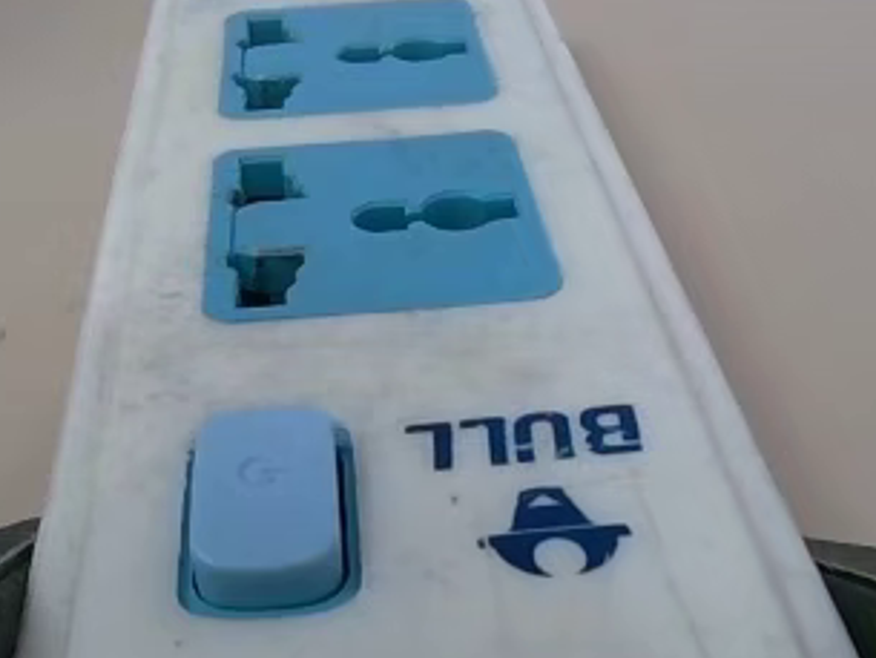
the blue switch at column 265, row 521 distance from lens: 7.9 centimetres
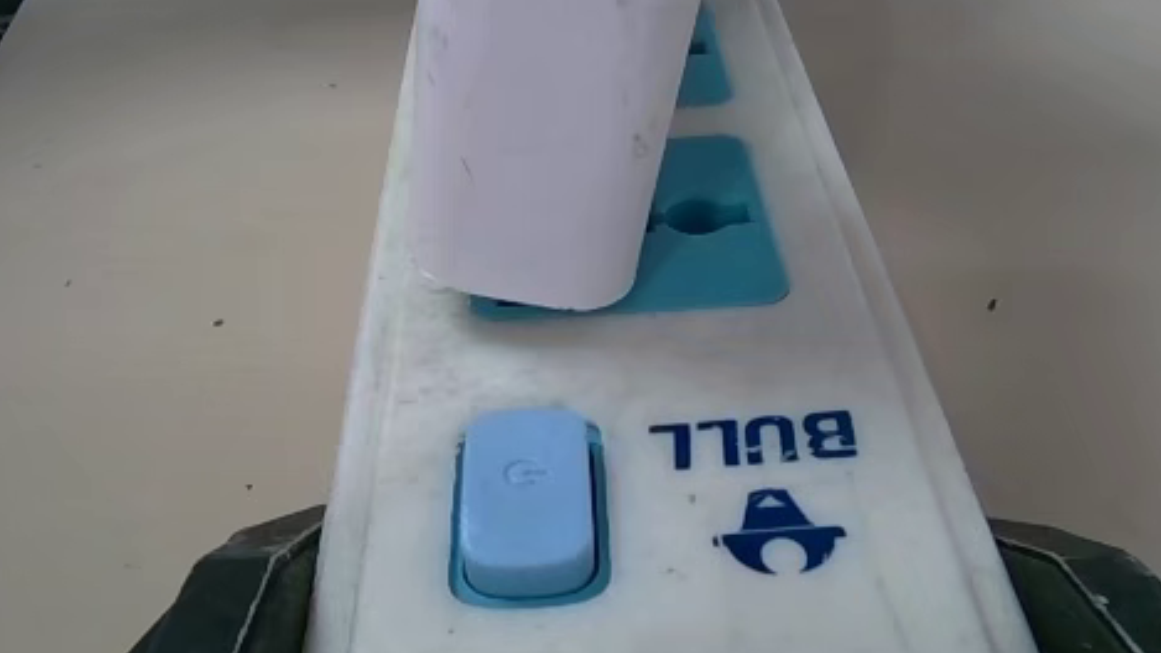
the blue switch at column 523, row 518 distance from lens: 7.7 centimetres
